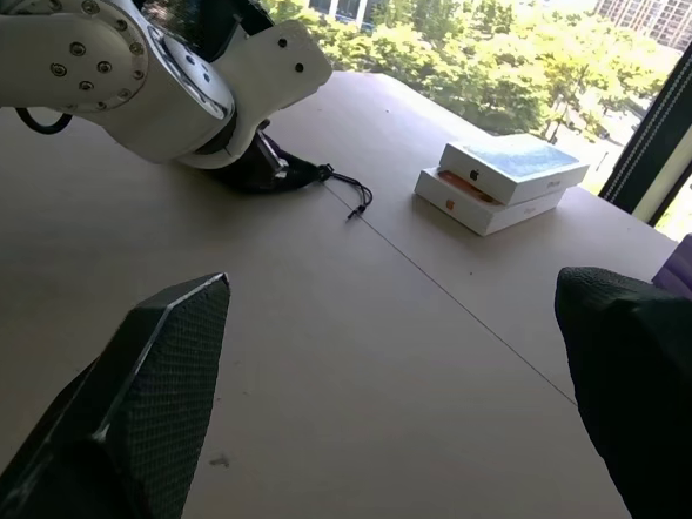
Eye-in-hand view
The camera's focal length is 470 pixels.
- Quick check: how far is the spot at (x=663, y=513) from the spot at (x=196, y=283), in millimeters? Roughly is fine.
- 85mm
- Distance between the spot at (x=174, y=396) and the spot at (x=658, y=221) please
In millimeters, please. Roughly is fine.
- 1039mm
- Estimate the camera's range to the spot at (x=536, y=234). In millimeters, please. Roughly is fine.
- 489mm
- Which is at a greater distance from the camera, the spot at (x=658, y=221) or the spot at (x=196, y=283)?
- the spot at (x=658, y=221)
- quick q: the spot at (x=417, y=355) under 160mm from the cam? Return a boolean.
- false
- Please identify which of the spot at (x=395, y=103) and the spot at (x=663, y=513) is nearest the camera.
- the spot at (x=663, y=513)
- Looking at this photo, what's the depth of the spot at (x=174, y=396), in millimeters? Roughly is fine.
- 71mm
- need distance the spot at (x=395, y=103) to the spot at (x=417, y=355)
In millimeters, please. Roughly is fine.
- 526mm
